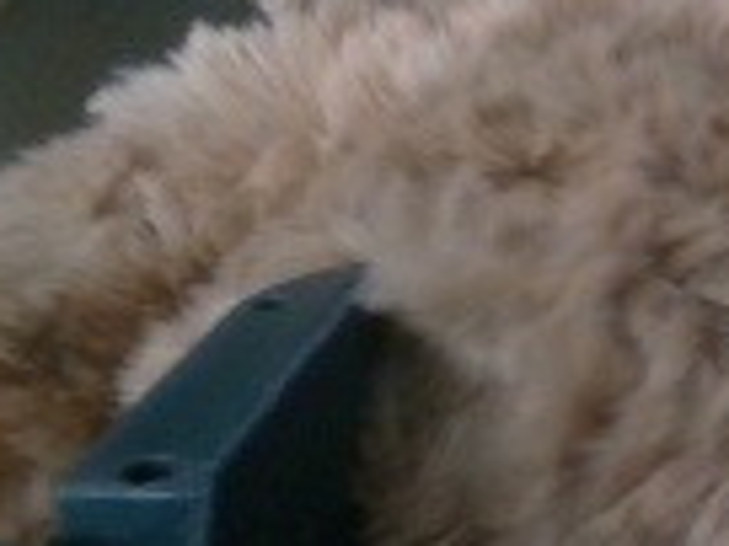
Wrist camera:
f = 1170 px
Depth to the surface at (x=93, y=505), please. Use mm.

about 73mm

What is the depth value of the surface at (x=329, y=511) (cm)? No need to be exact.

about 9cm

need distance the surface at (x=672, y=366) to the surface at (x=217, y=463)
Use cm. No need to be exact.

about 3cm

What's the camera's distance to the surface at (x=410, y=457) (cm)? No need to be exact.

about 9cm

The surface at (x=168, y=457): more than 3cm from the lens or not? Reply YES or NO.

YES

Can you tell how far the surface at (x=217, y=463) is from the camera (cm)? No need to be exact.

about 7cm

